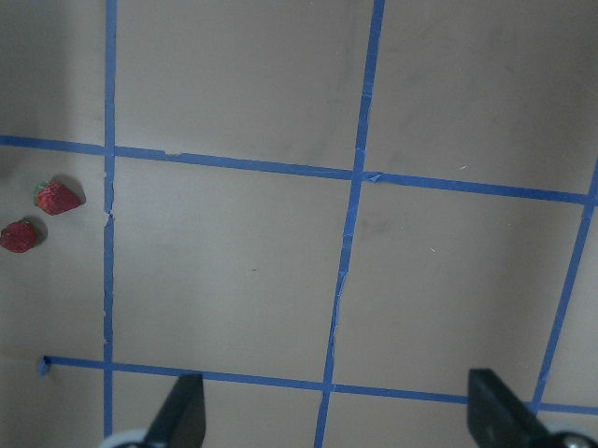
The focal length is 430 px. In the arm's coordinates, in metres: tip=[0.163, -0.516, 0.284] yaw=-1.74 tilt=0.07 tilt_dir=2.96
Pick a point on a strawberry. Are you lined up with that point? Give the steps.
Strawberry: pixel (54, 198)
Going straight down, the gripper lands at: (315, 234)
Gap right in the picture ≈ -0.243 m
Gap up in the picture ≈ 0.047 m
Picture right, in the arm's axes = (cos(yaw), sin(yaw)) = (cos(-1.74), sin(-1.74)) = (-0.168, -0.986)
Picture up, in the arm's axes = (-sin(yaw), cos(yaw)) = (0.986, -0.168)
Move = gap right · picture right + gap up · picture up = -0.243 · (-0.168, -0.986) + 0.047 · (0.986, -0.168) = (0.087, 0.232) m
Goal = tip + move = (0.163, -0.516) + (0.087, 0.232) = (0.250, -0.284) m
Distance to move = √(0.087² + 0.232²) = 0.248 m
Lined up (within 0.02 m)? 0.248 ≥ 0.02, so no
